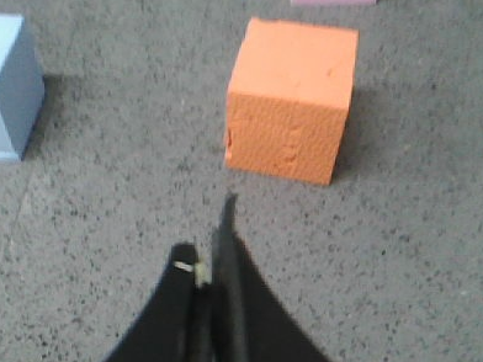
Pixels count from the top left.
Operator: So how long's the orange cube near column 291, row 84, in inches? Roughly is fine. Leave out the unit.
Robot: 3
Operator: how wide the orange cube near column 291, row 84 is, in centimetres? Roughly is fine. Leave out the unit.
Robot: 6
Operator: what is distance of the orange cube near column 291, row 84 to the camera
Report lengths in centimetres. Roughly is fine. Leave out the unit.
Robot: 30
